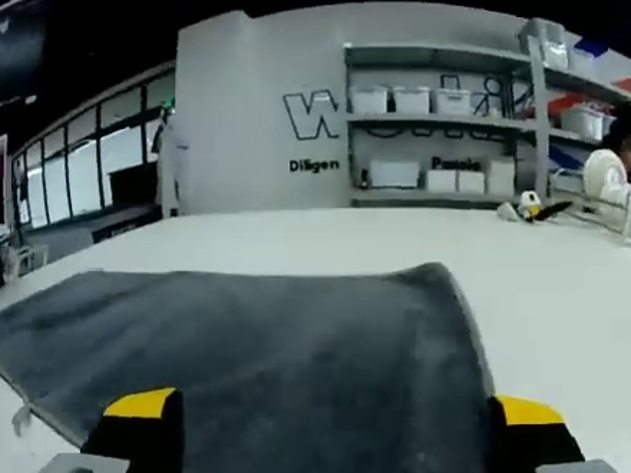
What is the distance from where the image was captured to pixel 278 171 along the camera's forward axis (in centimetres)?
280.2

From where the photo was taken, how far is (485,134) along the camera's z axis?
2.361 metres

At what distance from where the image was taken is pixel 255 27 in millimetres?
2495

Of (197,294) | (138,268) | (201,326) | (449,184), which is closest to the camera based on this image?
(201,326)

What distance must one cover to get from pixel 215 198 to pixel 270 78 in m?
1.271

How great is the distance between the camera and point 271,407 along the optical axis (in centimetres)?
17.7

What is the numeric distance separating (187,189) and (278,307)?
8.998 ft

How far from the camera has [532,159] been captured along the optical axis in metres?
2.227

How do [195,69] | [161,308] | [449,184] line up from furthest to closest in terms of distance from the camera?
1. [195,69]
2. [449,184]
3. [161,308]

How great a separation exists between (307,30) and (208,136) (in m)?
1.397

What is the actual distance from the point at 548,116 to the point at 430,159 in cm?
127.5

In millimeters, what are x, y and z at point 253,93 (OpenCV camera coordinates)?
(-593, -1354, 2604)

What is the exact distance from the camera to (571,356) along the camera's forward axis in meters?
0.184

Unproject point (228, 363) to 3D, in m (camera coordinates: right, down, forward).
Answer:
(-0.073, 0.105, 0.230)

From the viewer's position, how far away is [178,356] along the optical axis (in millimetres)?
240

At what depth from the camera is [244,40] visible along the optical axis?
2.416m

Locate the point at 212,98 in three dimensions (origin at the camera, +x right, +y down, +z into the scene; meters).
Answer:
(-0.974, -1.324, 2.555)

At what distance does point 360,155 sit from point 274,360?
8.430ft

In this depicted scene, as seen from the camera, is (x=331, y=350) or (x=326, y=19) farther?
(x=326, y=19)

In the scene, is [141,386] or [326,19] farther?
[326,19]

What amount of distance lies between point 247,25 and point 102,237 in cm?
235.5

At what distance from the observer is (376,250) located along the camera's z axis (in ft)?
1.787
